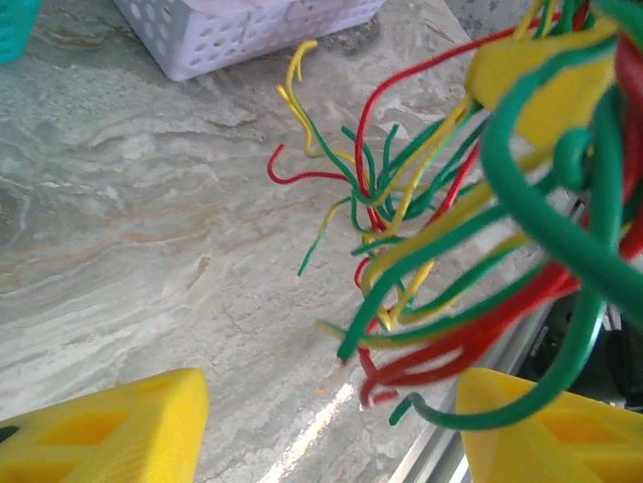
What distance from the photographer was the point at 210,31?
247mm

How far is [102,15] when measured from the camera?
0.897ft

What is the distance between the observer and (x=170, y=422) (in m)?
0.074

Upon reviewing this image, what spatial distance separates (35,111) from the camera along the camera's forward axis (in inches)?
9.23

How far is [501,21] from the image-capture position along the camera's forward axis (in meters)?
0.545

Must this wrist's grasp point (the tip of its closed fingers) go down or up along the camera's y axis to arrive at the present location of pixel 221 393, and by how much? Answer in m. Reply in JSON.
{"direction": "down", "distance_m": 0.057}

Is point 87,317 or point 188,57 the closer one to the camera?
point 87,317

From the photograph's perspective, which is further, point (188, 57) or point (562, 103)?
point (188, 57)

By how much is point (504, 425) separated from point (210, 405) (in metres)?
0.203

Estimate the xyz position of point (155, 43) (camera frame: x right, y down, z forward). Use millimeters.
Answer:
(-116, -134, 265)

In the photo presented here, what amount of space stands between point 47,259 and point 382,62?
34.6cm

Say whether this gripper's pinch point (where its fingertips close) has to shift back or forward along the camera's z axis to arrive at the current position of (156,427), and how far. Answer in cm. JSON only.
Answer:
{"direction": "back", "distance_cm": 2.4}

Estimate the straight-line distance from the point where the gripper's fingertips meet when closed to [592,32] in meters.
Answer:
0.125

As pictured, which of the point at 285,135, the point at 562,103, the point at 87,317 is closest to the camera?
the point at 562,103

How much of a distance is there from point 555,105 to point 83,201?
9.56 inches

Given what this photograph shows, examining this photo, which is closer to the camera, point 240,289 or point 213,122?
point 240,289

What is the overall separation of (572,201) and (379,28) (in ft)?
1.121

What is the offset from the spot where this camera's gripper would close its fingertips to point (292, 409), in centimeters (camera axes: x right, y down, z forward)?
(-2.3, 7.4, 16.4)

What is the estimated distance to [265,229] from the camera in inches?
11.25

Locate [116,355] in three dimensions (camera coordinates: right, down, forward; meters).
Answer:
(-0.117, 0.063, 0.218)

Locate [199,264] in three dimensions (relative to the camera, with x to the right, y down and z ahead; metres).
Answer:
(-0.082, 0.014, 0.256)

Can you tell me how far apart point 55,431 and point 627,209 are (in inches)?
3.60

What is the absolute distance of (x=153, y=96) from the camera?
10.77 inches

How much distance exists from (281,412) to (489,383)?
201 millimetres

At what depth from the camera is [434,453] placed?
0.987 ft

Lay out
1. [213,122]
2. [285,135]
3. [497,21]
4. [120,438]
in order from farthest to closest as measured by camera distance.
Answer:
[497,21]
[285,135]
[213,122]
[120,438]

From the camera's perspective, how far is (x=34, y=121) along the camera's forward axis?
0.763ft
